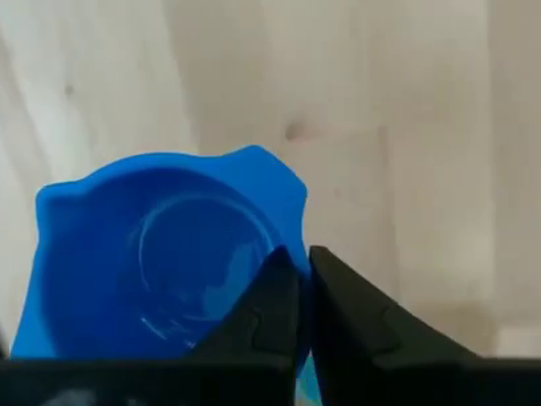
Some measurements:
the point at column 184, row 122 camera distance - 220 millimeters
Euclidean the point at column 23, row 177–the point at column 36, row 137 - 29 millimeters
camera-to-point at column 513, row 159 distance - 197 millimeters
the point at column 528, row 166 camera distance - 197 millimeters
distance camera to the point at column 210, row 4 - 196 millimeters
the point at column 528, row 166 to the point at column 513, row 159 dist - 7 millimeters
